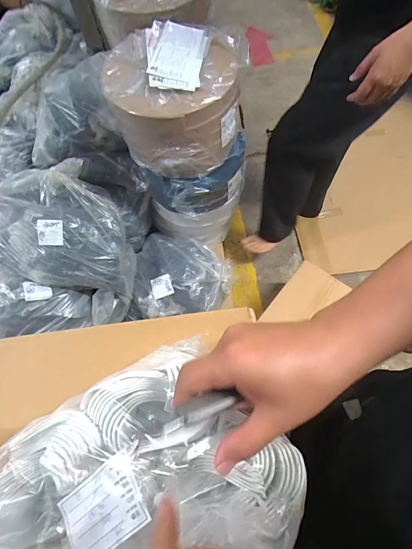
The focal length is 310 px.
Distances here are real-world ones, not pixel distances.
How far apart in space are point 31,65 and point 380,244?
161.7 cm

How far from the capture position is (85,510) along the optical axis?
24.6cm

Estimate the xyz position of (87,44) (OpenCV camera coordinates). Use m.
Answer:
(-0.428, -0.828, 1.115)

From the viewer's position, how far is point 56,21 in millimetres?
1163

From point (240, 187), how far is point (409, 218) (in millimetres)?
1005

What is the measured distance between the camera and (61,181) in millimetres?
904

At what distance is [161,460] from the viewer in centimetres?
24.5

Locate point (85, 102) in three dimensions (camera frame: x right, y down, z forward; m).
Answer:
(-0.357, -0.509, 0.914)

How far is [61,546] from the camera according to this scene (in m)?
0.256

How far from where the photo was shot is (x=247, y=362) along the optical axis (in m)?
0.209

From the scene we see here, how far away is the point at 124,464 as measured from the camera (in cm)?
24.3

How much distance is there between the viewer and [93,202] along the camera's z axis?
0.926 metres

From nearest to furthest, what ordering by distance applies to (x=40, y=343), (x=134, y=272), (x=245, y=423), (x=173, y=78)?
1. (x=245, y=423)
2. (x=40, y=343)
3. (x=173, y=78)
4. (x=134, y=272)

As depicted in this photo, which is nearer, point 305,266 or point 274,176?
point 274,176

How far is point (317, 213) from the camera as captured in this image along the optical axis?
1.456m

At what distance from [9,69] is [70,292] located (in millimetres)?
905

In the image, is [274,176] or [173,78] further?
[274,176]

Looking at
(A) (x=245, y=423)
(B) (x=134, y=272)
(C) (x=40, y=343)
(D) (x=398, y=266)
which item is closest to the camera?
(A) (x=245, y=423)

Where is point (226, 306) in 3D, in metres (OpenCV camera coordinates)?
(0.076, 0.119, 1.164)

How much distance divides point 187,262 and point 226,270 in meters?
0.150

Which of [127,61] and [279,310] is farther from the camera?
[279,310]

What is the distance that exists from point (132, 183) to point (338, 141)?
63.3 cm

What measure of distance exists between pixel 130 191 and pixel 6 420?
2.676ft
